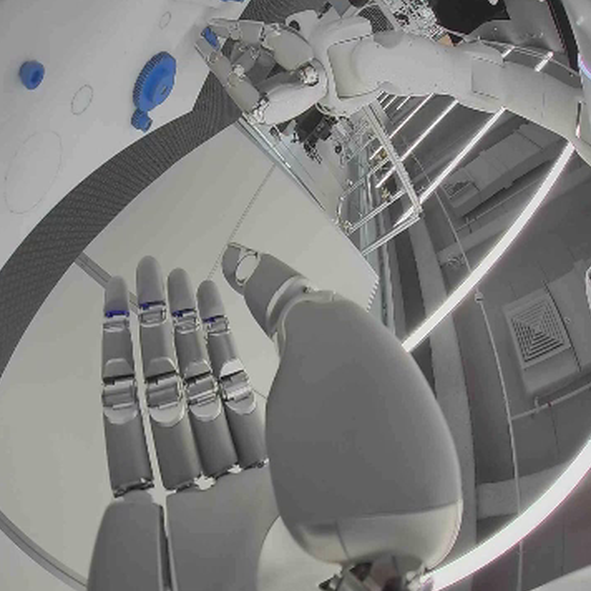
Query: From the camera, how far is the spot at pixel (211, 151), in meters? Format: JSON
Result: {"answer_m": 0.914}
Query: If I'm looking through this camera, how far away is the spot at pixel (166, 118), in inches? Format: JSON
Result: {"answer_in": 10.8}
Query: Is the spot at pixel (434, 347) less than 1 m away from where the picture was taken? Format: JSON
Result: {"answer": false}
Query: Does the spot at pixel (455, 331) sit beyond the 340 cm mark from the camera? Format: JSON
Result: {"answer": false}
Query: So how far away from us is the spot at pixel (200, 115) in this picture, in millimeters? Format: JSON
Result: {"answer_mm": 381}
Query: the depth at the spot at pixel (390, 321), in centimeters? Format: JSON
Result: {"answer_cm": 209.5}
